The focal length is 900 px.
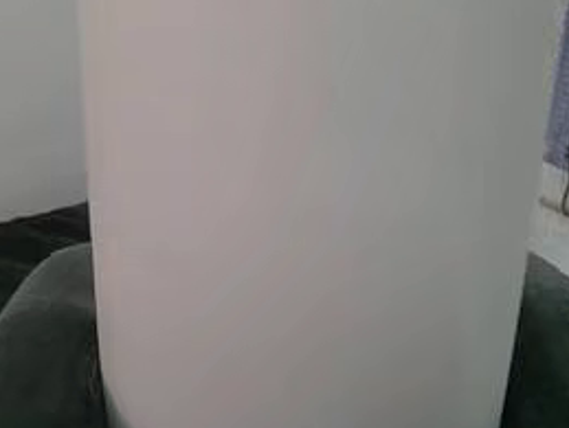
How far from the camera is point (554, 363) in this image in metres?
0.07

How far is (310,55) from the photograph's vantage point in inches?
2.15

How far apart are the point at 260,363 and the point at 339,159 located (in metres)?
0.01

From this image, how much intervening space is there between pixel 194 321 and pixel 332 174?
1.3 centimetres

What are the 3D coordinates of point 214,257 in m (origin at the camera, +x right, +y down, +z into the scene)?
(-0.005, 0.003, 0.057)

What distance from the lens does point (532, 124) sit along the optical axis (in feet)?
0.20

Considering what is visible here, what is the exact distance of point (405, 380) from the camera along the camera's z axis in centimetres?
6.1

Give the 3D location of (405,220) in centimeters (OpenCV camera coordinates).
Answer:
(0.7, 0.0, 5.7)

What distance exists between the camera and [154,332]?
60 millimetres

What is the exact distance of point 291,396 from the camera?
0.195ft

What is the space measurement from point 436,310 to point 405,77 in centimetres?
1.6

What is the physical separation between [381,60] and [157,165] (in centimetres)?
1.6

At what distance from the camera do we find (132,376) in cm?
6.3

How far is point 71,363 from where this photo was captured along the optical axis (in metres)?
0.07

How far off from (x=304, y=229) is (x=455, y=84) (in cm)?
1.3

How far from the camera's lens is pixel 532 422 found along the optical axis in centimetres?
6.5

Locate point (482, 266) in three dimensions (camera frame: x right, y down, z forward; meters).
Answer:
(0.013, 0.003, 0.061)
